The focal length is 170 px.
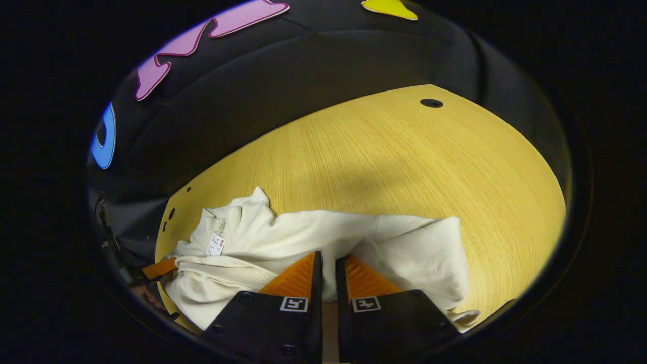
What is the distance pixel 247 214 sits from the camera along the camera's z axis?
21.2cm

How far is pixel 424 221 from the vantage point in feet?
0.431

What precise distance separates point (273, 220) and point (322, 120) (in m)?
0.270

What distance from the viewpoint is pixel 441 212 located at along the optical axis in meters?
0.137

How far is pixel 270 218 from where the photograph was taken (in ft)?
0.625

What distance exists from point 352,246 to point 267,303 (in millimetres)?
98

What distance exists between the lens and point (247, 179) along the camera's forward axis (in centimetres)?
29.3

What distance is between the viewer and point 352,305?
0.201ft

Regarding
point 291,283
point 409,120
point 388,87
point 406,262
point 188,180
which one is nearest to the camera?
point 291,283

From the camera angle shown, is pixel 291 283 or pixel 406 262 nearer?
pixel 291 283

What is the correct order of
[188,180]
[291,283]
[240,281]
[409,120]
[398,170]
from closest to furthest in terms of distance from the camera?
[291,283] → [240,281] → [398,170] → [409,120] → [188,180]

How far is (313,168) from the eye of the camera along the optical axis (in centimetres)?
24.8

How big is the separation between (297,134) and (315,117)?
80mm

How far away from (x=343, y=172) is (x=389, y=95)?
0.308 metres

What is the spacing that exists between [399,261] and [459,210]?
9.4 centimetres

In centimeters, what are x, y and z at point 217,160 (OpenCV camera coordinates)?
(-31.8, -8.9, 40.2)

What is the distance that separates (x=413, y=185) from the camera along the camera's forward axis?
17.0cm

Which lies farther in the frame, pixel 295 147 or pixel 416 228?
pixel 295 147

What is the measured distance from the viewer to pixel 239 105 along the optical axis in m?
0.303

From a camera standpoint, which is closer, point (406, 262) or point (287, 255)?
point (406, 262)

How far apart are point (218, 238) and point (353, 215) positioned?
0.208 m

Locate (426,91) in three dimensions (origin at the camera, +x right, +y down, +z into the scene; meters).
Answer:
(0.282, -0.295, 0.305)

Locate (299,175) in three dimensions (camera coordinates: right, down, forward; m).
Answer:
(-0.038, -0.019, 0.248)
